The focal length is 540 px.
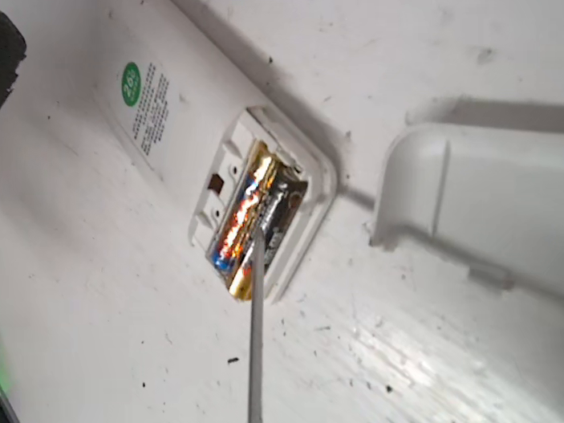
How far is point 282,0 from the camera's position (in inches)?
6.61

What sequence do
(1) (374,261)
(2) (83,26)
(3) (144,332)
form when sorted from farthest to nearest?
(2) (83,26)
(3) (144,332)
(1) (374,261)

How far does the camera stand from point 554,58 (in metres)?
0.113

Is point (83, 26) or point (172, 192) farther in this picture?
point (83, 26)

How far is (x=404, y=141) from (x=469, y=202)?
0.020 m

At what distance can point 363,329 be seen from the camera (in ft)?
0.492

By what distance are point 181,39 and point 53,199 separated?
0.167m

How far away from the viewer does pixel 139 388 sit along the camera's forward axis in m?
0.242

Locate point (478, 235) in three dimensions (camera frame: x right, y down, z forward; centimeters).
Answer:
(4.4, 0.6, 12.4)

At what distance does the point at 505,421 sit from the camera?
122mm

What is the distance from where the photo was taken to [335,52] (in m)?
0.154

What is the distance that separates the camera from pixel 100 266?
26.5 cm

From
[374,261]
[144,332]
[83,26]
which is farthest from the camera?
[83,26]

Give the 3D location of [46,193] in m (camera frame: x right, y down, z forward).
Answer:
(-0.139, -0.009, 0.314)

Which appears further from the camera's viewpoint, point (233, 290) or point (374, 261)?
point (233, 290)

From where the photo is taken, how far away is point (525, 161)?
0.115m

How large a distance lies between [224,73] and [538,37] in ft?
0.289

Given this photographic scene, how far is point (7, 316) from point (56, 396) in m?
0.095

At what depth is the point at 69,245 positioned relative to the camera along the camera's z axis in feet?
0.961

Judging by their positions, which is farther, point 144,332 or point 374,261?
point 144,332

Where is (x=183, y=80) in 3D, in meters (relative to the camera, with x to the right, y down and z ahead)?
(-0.032, -0.039, 0.177)

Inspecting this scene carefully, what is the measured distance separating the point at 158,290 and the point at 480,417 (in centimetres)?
14.2

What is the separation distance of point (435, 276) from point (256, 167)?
0.058 meters
